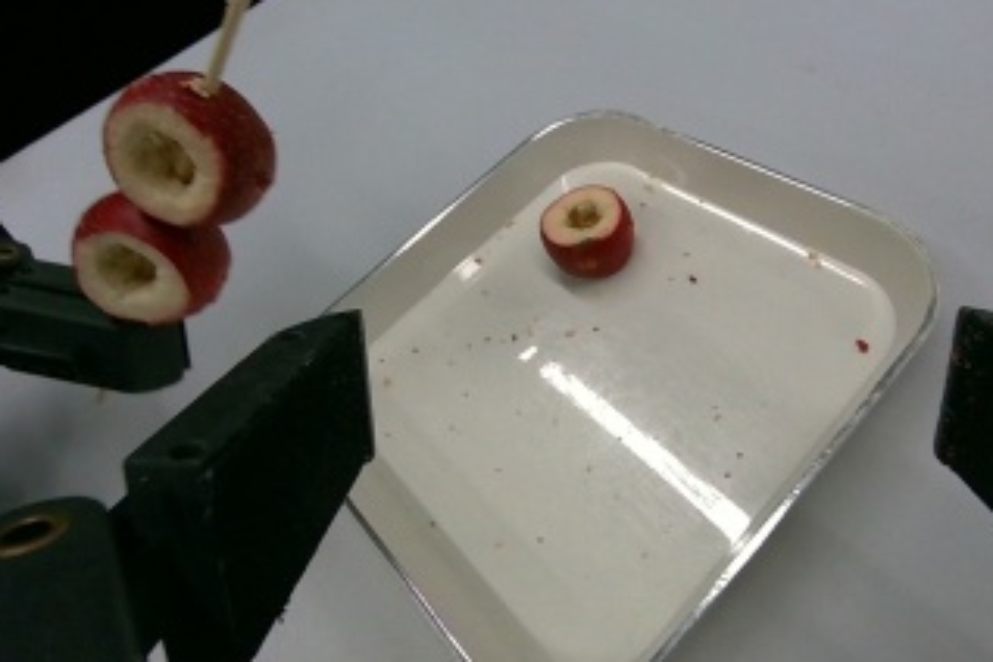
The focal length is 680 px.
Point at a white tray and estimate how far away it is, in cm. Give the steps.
Location: (613, 416)
Opposite edges: (413, 585), (758, 170)
Span in the image = √((758 − 413)² + (585 − 170)²) = 540 px
True span ≈ 15.0 cm
Depth = focal length × true span / span in the image = 680 × 15.0 / 540 = 18.9 cm
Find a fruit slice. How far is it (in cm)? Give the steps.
Location: (185, 142)
Opposite edges: (188, 73), (188, 223)
Span in the image = 223 − 73 = 150 px
True span ≈ 2.9 cm
Depth = focal length × true span / span in the image = 680 × 2.9 / 150 = 13.1 cm
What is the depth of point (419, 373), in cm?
21.6
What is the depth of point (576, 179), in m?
0.252
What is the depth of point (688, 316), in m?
0.199
